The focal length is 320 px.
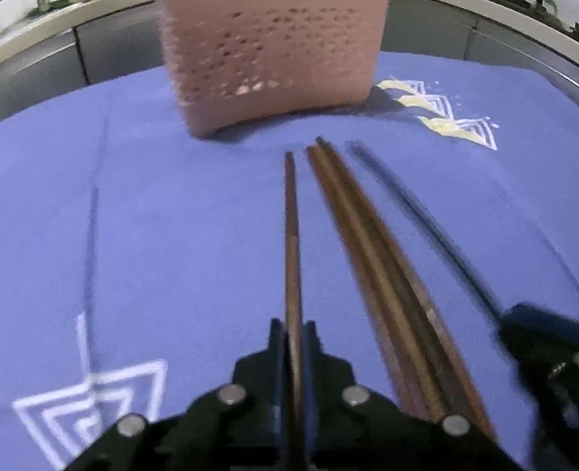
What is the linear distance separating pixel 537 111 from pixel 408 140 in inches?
10.69

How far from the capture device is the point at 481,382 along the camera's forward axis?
4.47 inches

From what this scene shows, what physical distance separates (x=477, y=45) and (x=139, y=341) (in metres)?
0.80

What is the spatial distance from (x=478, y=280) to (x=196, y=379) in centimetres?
14.3

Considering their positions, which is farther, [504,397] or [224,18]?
[224,18]

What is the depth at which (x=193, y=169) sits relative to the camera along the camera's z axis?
192 mm

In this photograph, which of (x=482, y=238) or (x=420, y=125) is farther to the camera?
(x=420, y=125)

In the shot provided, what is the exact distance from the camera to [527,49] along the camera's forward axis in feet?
1.45

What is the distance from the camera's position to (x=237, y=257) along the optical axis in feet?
0.50

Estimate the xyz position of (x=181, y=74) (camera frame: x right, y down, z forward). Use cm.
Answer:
(-6.8, -10.3, 17.9)

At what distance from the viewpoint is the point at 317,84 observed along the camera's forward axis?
224mm

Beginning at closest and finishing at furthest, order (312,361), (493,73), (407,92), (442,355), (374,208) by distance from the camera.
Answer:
(312,361) → (442,355) → (374,208) → (407,92) → (493,73)

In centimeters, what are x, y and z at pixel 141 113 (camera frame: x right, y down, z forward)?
(-12.6, -10.7, 24.4)

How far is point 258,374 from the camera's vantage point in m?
0.09

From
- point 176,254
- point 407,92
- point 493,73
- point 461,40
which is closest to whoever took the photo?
point 176,254

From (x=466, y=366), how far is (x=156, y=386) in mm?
132

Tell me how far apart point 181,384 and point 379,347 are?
0.08 metres

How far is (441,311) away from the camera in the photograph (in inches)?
5.36

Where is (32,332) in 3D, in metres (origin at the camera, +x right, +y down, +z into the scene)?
(-0.128, 0.045, 0.118)

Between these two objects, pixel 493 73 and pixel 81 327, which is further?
pixel 493 73

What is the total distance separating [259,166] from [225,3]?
4.16 inches

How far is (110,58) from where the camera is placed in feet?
1.79

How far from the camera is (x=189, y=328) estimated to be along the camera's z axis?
128 millimetres
